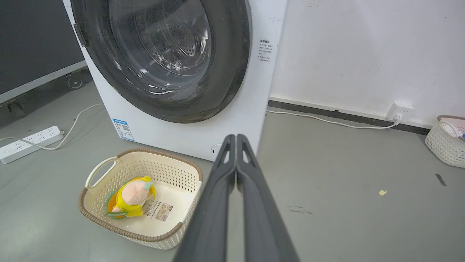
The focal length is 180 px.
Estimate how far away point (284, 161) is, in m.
0.782
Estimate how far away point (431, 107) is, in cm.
86.2
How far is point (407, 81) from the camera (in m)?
0.827
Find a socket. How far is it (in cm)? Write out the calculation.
Position in the image: (401, 108)
Edges: (391, 106), (407, 118)
Apparent size = √((407 - 391)² + (118 - 106)²) = 20 px
Actual size ≈ 10.3 cm
Distance = focal length · actual size / apparent size = 180 · 10.3 / 20 = 92.7 cm
